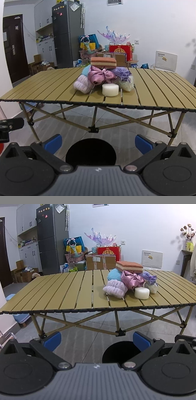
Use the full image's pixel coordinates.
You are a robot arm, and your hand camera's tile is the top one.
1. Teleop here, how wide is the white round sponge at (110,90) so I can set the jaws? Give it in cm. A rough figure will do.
roughly 6 centimetres
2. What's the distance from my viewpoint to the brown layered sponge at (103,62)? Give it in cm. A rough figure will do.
roughly 40 centimetres
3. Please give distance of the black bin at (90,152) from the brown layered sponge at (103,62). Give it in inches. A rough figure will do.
roughly 18 inches
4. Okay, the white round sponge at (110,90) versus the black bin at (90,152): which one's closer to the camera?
the white round sponge
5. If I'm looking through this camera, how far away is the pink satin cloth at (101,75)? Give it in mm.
roughly 384 millimetres
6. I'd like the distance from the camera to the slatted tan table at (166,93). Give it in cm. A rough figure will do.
roughly 40 centimetres
